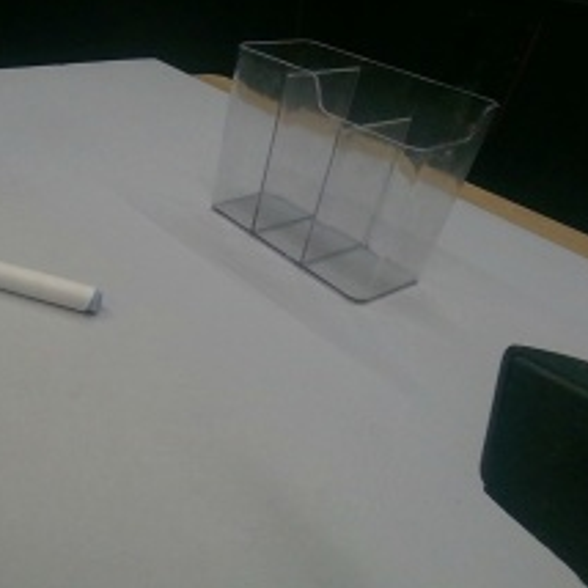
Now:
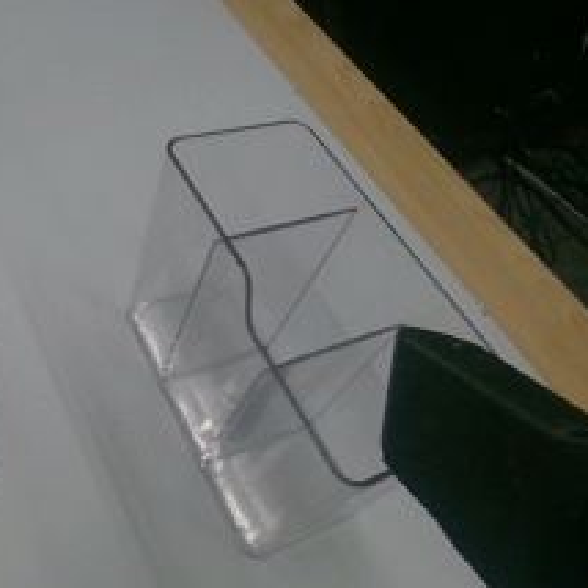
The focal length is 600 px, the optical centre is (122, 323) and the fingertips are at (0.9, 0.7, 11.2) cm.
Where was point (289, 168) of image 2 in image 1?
[313, 56]
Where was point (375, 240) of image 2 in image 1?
[380, 79]
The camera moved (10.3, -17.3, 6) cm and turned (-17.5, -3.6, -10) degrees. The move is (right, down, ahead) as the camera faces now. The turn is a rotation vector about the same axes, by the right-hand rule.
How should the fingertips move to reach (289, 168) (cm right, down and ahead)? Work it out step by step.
Match in image 1: (313, 56)
Lens distortion: small
With the camera's turn undone = (313, 56) rotated by (17.5, 3.6, 10) degrees = (474, -164)
Parallax in y = -164 − 168 = -332 px
Pixels from centre = -164 − 323 = -487 px
Depth = (focal length × move down − pixels from centre × move ahead) ÷ parallax = (600 × (-17.3) − (-487) × 6) ÷ (-332) = (-10380 − (-2922)) ÷ (-332) = -7458 ÷ (-332) = 22.5 cm
Right of the camera = (x − centre x) × depth ÷ focal length = (289 − 122) × 22.5 ÷ 600 = 6.3 cm
Down from the camera = (y − centre y) × depth ÷ focal length = (168 − 323) × 22.5 ÷ 600 = -5.8 cm
Offset = (right, down, depth) − fingertips = (6.3, -5.8, 22.5) − (0.9, 0.7, 11.2) = (5.4, -6.5, 11.3) cm
Between the fingers? no
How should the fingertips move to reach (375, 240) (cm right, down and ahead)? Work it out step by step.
Match in image 1: (380, 79)
Lens distortion: small
With the camera's turn undone = (380, 79) rotated by (17.5, 3.6, 10) degrees = (547, -118)
Parallax in y = -118 − 240 = -358 px
Pixels from centre = -118 − 323 = -441 px
Depth = (focal length × move down − pixels from centre × move ahead) ÷ parallax = (600 × (-17.3) − (-441) × 6) ÷ (-358) = (-10380 − (-2646)) ÷ (-358) = -7734 ÷ (-358) = 21.6 cm
Right of the camera = (x − centre x) × depth ÷ focal length = (375 − 122) × 21.6 ÷ 600 = 9.1 cm
Down from the camera = (y − centre y) × depth ÷ focal length = (240 − 323) × 21.6 ÷ 600 = -3.0 cm
Offset = (right, down, depth) − fingertips = (9.1, -3.0, 21.6) − (0.9, 0.7, 11.2) = (8.2, -3.7, 10.4) cm
Between the fingers? no
